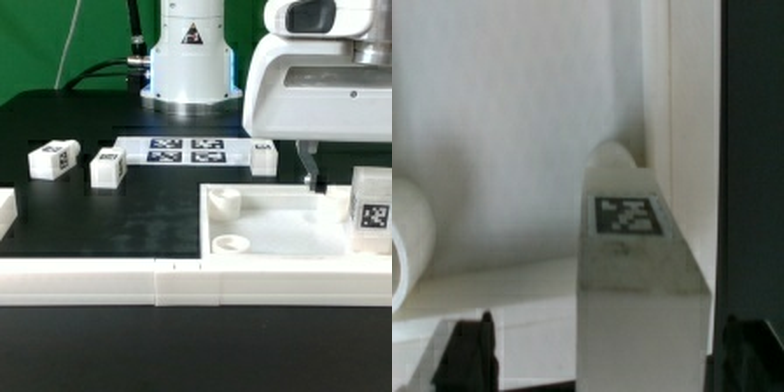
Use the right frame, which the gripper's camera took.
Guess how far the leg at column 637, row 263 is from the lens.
7.4 cm

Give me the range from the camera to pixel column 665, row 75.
12.0 cm

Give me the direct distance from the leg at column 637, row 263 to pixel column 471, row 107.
11.1 cm

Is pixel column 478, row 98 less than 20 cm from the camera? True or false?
true

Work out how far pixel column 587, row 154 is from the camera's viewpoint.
15.2 cm

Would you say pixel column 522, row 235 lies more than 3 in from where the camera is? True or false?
true

